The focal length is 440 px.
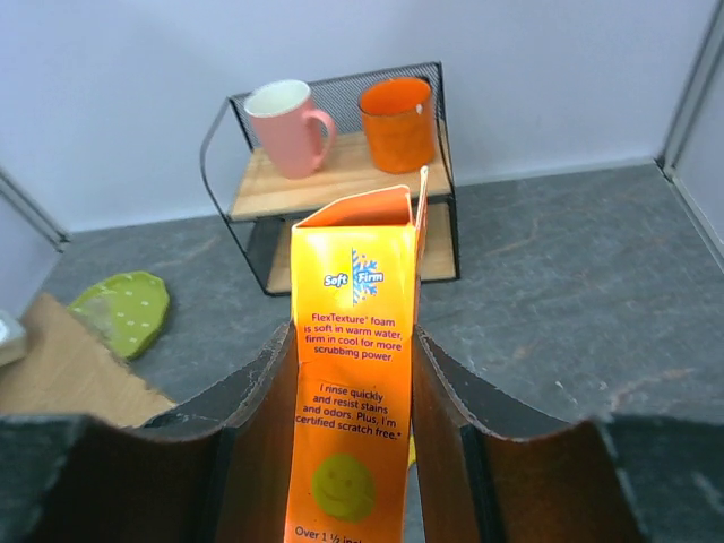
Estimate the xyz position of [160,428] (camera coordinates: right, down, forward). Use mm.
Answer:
(-31, 24, 68)

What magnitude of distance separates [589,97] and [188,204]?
0.73m

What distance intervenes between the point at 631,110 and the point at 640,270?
0.887 ft

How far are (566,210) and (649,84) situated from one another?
217mm

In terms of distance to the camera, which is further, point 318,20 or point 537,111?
point 537,111

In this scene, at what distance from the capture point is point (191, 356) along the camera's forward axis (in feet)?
2.12

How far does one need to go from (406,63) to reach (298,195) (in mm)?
267

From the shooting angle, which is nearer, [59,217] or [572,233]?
[572,233]

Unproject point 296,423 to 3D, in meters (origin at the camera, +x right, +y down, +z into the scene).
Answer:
(-0.020, 0.048, 0.141)

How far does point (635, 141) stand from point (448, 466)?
2.695 feet

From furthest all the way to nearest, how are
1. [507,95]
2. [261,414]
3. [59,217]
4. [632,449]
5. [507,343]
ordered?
1. [59,217]
2. [507,95]
3. [507,343]
4. [261,414]
5. [632,449]

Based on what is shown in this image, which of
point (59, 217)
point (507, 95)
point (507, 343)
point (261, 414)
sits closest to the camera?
point (261, 414)

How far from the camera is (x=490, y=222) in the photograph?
0.70m

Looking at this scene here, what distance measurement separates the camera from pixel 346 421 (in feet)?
0.45

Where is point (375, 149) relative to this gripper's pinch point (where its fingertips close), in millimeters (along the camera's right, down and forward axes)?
(21, -173, 398)

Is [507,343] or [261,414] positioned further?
[507,343]

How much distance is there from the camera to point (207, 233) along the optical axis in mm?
824

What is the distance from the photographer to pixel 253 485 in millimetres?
75

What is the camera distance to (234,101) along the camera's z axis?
2.022 feet

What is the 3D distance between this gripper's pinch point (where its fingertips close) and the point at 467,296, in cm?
49.5

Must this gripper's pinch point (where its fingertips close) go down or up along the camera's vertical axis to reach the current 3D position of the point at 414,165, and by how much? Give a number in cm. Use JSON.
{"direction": "up", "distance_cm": 15.3}

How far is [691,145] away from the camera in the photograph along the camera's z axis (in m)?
0.67

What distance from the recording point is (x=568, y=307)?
57.8 cm

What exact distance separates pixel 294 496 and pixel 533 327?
492 millimetres

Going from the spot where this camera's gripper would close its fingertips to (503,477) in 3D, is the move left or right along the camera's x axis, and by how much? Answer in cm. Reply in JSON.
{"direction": "right", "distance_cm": 1.8}

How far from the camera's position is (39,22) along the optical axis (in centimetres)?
62.9

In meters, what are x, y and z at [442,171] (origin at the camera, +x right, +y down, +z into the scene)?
(0.102, -0.124, 0.542)
